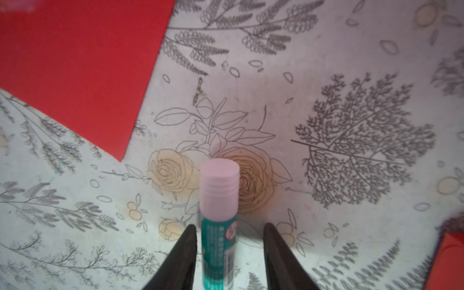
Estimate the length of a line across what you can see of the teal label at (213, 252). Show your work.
Real size: about 1.7 cm
Endpoints: (202, 252), (234, 252)
Size in pixels = 234 - 202 = 32 px
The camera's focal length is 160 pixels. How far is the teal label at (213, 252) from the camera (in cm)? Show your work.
Distance = focal length * real size / size in pixels = 160 * 1.7 / 32 = 8.5 cm
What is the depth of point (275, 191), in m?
0.089
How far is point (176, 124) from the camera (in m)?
0.087
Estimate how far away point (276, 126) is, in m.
0.082
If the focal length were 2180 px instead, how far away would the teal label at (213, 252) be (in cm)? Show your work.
Distance = focal length * real size / size in pixels = 2180 * 1.7 / 32 = 115.8 cm
